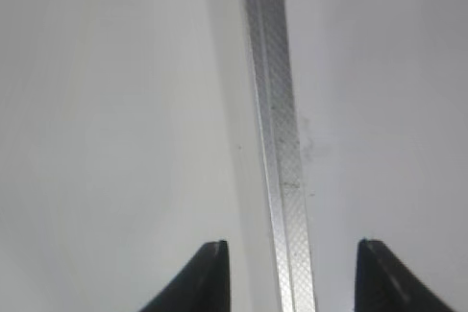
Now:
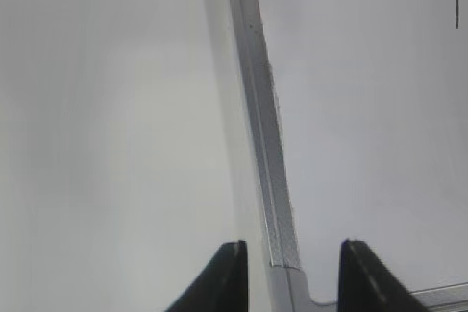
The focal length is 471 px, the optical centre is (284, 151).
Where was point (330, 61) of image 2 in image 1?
hidden
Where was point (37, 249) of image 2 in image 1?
out of view
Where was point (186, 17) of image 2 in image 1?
[217, 229]
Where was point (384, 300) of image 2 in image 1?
on the gripper
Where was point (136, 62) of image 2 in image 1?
[156, 279]
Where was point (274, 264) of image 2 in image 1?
out of view
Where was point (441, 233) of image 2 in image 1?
out of view
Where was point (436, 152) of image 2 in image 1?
out of view
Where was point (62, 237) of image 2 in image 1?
out of view
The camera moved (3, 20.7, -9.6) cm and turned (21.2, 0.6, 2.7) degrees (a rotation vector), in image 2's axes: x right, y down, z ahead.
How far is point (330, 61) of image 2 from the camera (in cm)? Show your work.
Match in image 1: hidden, so can't triangulate
Estimated depth ≈ 30.2 cm
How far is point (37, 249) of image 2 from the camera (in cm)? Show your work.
Match in image 1: out of view, so can't triangulate
Estimated depth ≈ 28.8 cm
